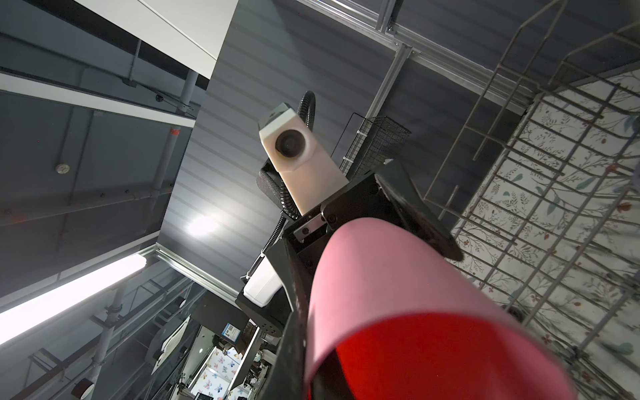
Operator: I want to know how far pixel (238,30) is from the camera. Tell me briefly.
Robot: Estimated at 75.5 centimeters.
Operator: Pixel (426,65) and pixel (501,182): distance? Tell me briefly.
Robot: Just about 38.9 centimeters.
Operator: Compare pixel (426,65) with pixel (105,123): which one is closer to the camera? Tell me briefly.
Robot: Pixel (426,65) is in front.
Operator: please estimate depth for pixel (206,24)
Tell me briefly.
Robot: Approximately 176.2 centimeters.
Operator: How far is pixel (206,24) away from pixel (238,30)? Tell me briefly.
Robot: approx 137.0 centimeters
